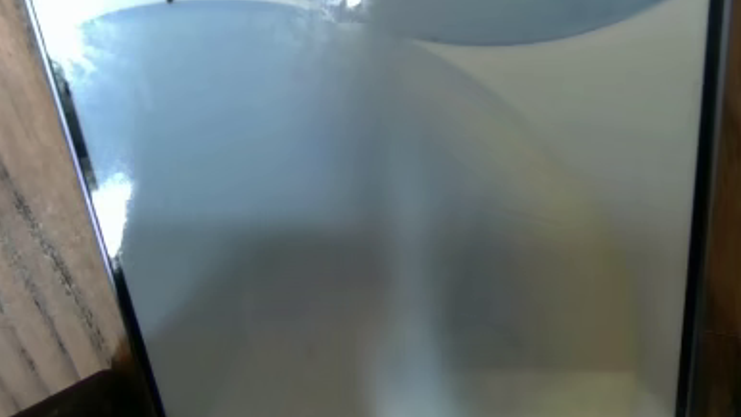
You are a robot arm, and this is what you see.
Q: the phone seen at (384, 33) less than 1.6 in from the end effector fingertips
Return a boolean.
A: False
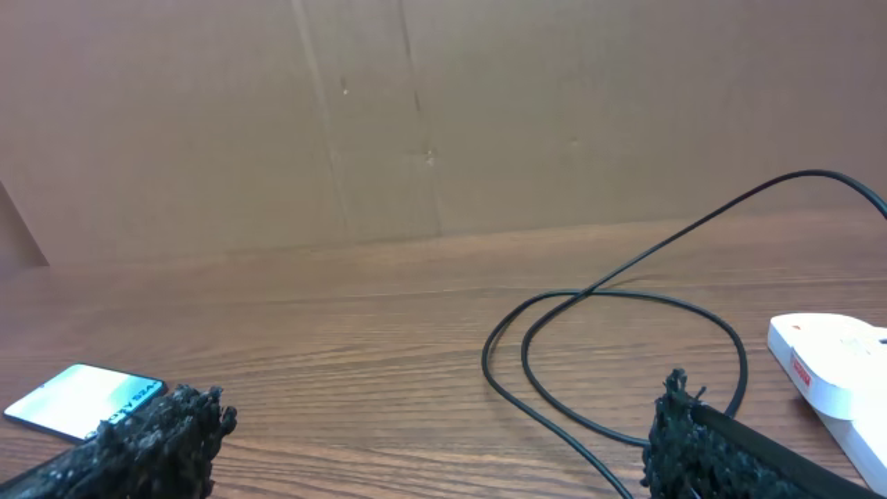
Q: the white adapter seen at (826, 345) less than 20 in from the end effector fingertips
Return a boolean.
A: True
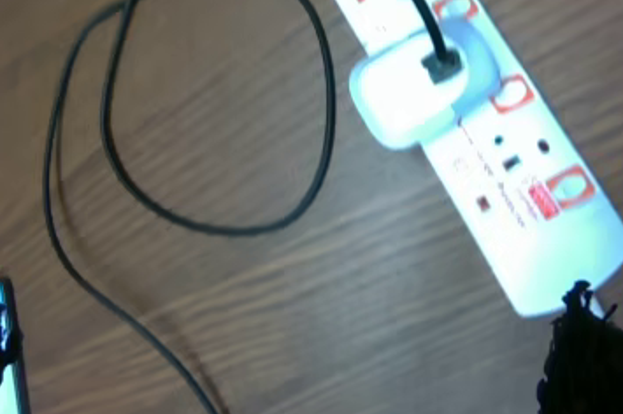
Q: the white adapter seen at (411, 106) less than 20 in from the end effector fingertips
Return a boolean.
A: True
